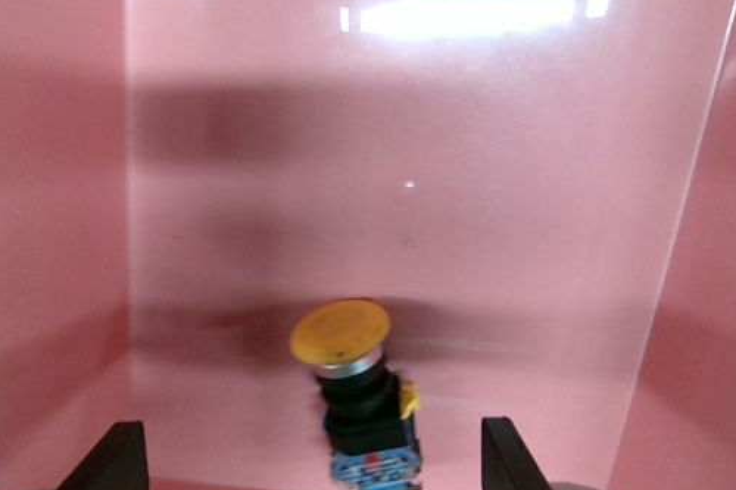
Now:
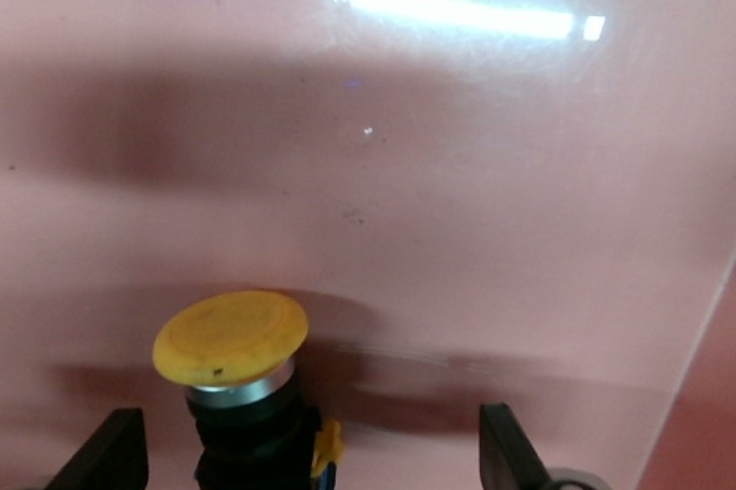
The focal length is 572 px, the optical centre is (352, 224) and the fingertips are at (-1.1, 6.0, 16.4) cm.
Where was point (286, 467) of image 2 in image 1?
[384, 413]
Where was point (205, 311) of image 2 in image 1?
[321, 317]
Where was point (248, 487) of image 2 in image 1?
[363, 428]
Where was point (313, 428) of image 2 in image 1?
[400, 388]
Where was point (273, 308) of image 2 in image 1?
[365, 311]
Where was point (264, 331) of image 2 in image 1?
[361, 326]
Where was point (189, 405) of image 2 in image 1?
[316, 377]
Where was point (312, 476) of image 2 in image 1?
[402, 418]
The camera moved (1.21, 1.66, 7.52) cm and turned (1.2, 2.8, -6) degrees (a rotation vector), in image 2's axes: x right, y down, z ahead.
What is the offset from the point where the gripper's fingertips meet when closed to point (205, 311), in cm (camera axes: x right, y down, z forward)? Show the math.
In image 1: (321, 317)
Lens distortion: small
Without the rotation = (321, 317) rotated by (-1.2, -2.8, 6) degrees = (282, 324)
Shift in x = 282 - 205 = 77 px
Pixels from centre = 282 - 352 = -70 px
Depth = (focal length * move right - pixels from centre * move ahead) / shift = (572 * 1.21 - (-70) * 7.52) / 77 = (692.12 - (-526.4)) / 77 = 1218.52 / 77 = 15.8 cm
Right of the camera = (x - centre x) * depth / focal length = (205 - 352) * 15.8 / 572 = -4.1 cm
Down from the camera = (y - centre y) * depth / focal length = (311 - 224) * 15.8 / 572 = 2.4 cm
Offset = (right, down, depth) - fingertips = (-4.1, 2.4, 15.8) - (-1.1, 6.0, 16.4) = (-3.0, -3.6, -0.6) cm
If I closed now, would that point be between the fingertips? no
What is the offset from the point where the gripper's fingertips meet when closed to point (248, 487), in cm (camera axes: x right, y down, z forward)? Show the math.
In image 1: (363, 428)
Lens distortion: small
Without the rotation = (363, 428) rotated by (-1.2, -2.8, 6) degrees = (313, 440)
Shift in x = 313 - 248 = 65 px
Pixels from centre = 313 - 352 = -39 px
Depth = (focal length * move right - pixels from centre * move ahead) / shift = (572 * 1.21 - (-39) * 7.52) / 65 = (692.12 - (-293.28)) / 65 = 985.4 / 65 = 15.2 cm
Right of the camera = (x - centre x) * depth / focal length = (248 - 352) * 15.2 / 572 = -2.8 cm
Down from the camera = (y - centre y) * depth / focal length = (487 - 224) * 15.2 / 572 = 7.0 cm
Offset = (right, down, depth) - fingertips = (-2.8, 7.0, 15.2) - (-1.1, 6.0, 16.4) = (-1.7, 1.0, -1.2) cm
If I closed now, would that point be between the fingertips? yes
